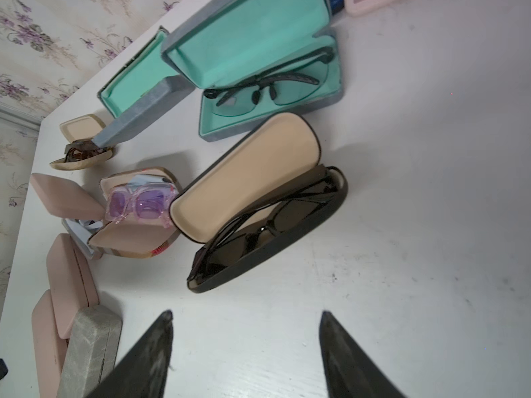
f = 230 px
Question: distance left right from fingers to the pink case @ (x=49, y=346)?
a: right by 29.2 cm
b: left by 29.2 cm
Answer: b

Question: From the camera, how far is the pink case @ (x=49, y=346)?
a: 34.6 cm
b: 73.0 cm
c: 153.8 cm
d: 324.2 cm
Answer: a

Question: In the wrist image, what vertical offset does the pink case @ (x=49, y=346) have from the end effector's pointing axis?
a: down by 26.1 cm
b: up by 26.1 cm
Answer: a

